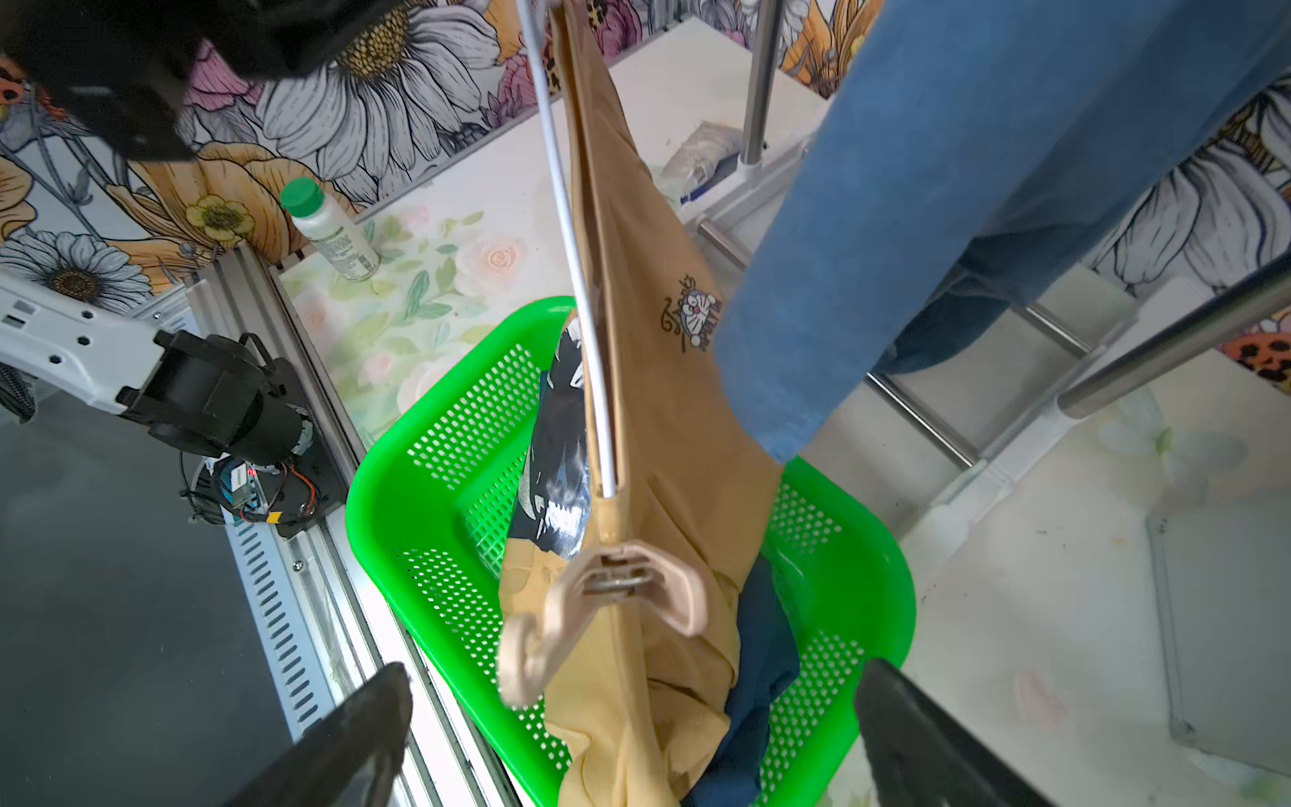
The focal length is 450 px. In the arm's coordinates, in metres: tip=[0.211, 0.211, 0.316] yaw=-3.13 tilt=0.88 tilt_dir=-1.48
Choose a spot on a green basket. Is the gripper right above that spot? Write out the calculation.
Green basket: at (432, 494)
Where the gripper would land: (668, 651)
Gap right in the image ≈ -0.212 m
Gap up in the image ≈ 0.115 m
Image right, in the arm's axes = (cos(yaw), sin(yaw)) = (cos(-3.13), sin(-3.13)) = (-1.000, -0.012)
Image up, in the arm's axes = (-sin(yaw), cos(yaw)) = (0.012, -1.000)
Move = gap right × image right + gap up × image up = -0.212 × (-1.000, -0.012) + 0.115 × (0.012, -1.000) = (0.213, -0.112) m
Goal = tip + move = (0.211, 0.211) + (0.213, -0.112) = (0.424, 0.099) m
Distance to move = √(0.213² + (-0.112)²) = 0.241 m
Lined up (within 0.02 m)? 0.241 ≥ 0.02, so no
